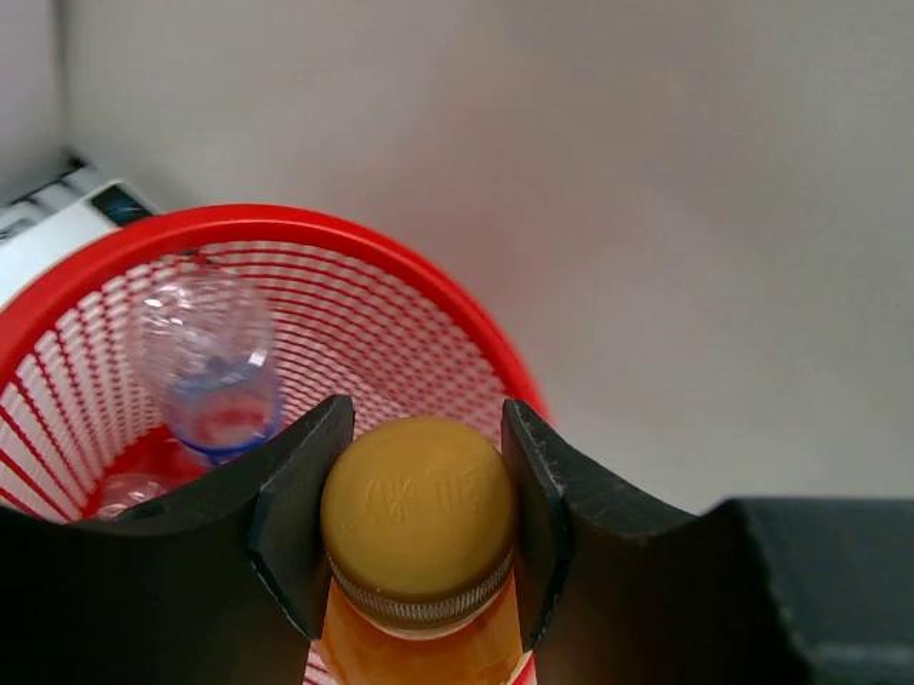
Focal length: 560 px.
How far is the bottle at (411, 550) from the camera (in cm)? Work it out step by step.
Actual size ≈ 3.3 cm
Edges: (327, 550), (511, 550)
Size in pixels = 511 - 327 = 184 px
Depth = focal length * actual size / size in pixels = 560 * 3.3 / 184 = 10.0 cm
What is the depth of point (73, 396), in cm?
24.8
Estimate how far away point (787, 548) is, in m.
0.03
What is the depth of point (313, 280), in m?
0.30
